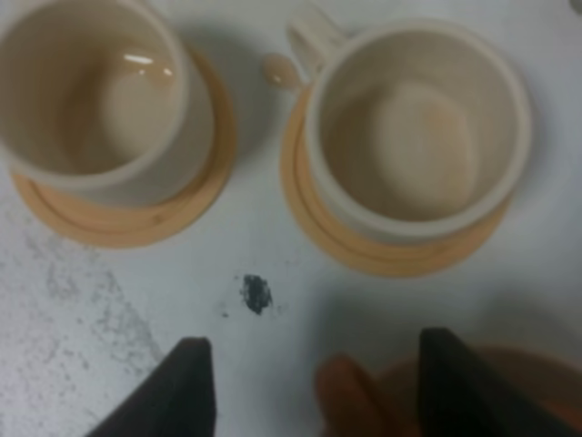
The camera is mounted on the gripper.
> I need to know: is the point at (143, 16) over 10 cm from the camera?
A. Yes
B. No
A
